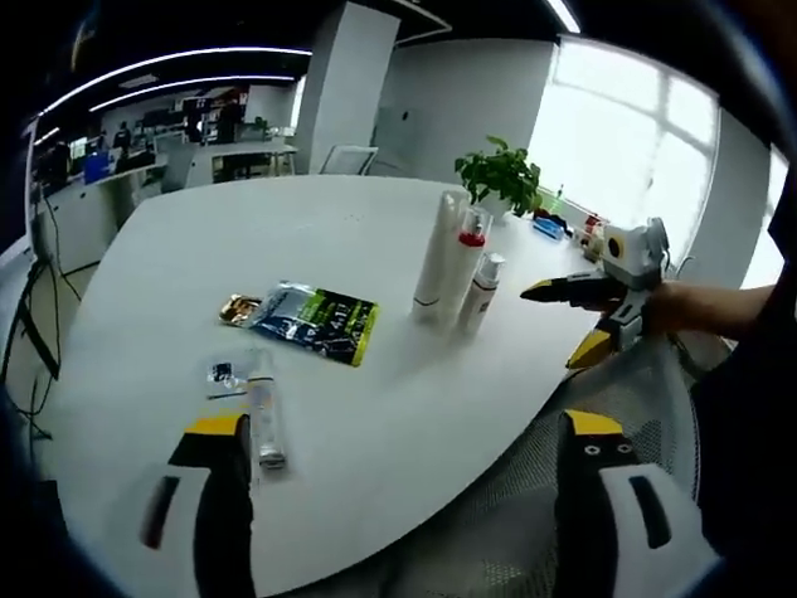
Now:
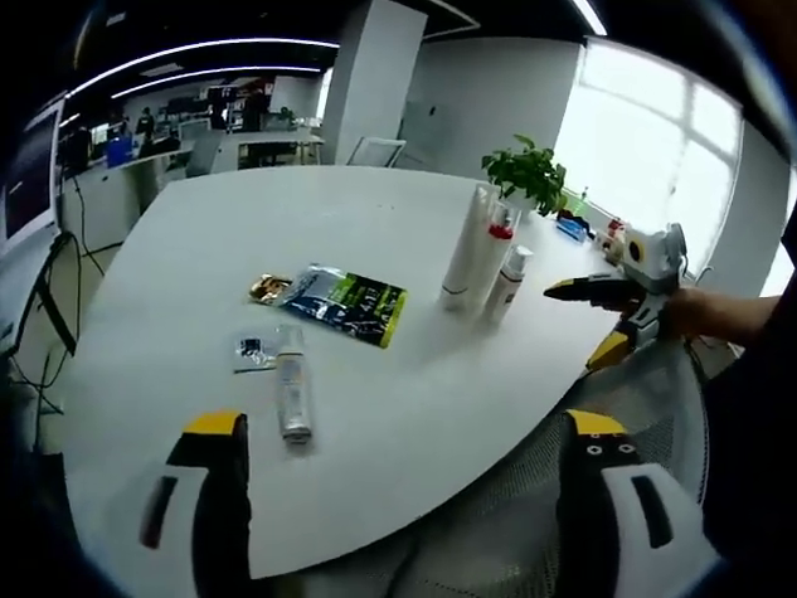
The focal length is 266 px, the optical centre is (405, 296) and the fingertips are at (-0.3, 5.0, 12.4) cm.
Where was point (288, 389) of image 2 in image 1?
[259, 414]
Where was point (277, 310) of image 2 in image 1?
[247, 331]
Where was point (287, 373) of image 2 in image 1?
[258, 398]
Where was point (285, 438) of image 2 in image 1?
[260, 464]
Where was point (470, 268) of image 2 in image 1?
[441, 278]
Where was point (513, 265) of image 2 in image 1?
[485, 272]
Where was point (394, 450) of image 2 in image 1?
[372, 469]
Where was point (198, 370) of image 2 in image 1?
[173, 397]
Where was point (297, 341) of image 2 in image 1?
[267, 365]
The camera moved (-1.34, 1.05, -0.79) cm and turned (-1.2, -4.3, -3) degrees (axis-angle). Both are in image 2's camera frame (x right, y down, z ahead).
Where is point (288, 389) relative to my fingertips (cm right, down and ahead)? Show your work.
In image 1: (259, 414)
Lens distortion: too large to triangulate
Depth by eye ≈ 20.7 cm
Right of the camera ≈ -10.3 cm
Down from the camera ≈ 8.1 cm
Offset = (right, down, depth) - fingertips = (-10.3, 8.1, 20.7) - (-0.3, 5.0, 12.4) = (-10.0, 3.1, 8.3) cm
Is that point where the fingertips would close? no
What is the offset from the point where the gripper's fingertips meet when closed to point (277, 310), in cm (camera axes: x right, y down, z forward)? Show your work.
In image 1: (247, 331)
Lens distortion: too large to triangulate
Depth by eye ≈ 31.7 cm
Right of the camera ≈ -16.6 cm
Down from the camera ≈ 1.7 cm
Offset = (right, down, depth) - fingertips = (-16.6, 1.7, 31.7) - (-0.3, 5.0, 12.4) = (-16.3, -3.3, 19.3) cm
Is that point where the fingertips would close? no
